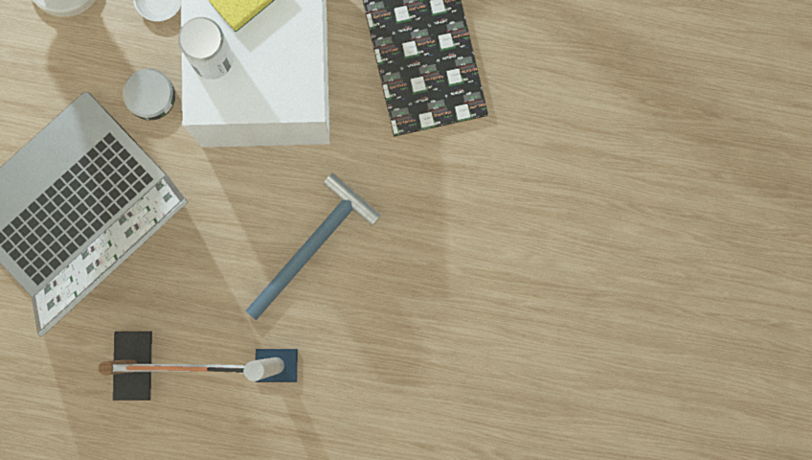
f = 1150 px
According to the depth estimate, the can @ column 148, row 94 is 6 ft from the camera.
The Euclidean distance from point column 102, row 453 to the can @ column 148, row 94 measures 2 ft.
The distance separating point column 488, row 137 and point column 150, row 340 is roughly 2 ft.
